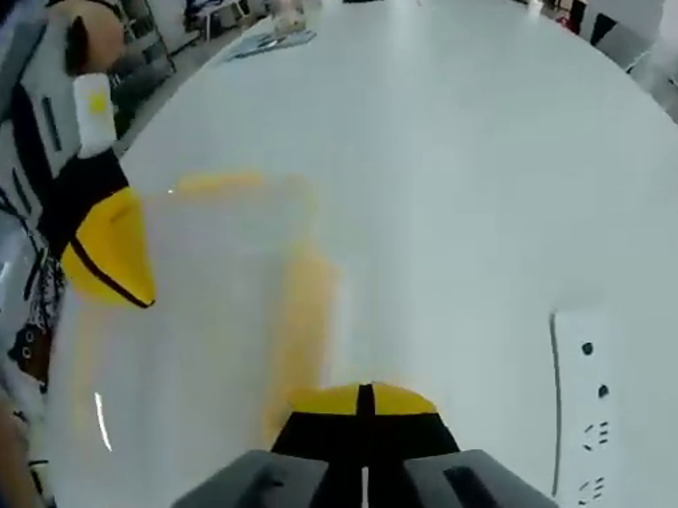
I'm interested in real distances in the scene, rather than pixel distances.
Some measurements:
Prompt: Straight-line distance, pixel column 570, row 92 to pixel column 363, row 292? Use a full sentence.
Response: Between pixel column 570, row 92 and pixel column 363, row 292, the distance is 465 mm.

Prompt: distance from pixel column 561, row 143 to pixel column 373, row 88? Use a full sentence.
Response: A string stretched from pixel column 561, row 143 to pixel column 373, row 88 would measure 237 mm.

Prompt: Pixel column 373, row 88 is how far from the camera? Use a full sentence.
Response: The picture puts pixel column 373, row 88 at a depth of 312 mm.

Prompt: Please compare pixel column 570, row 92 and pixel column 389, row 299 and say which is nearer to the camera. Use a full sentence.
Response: Of pixel column 389, row 299 and pixel column 570, row 92, the one nearer the lens is pixel column 389, row 299.

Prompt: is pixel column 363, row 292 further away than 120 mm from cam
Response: Yes

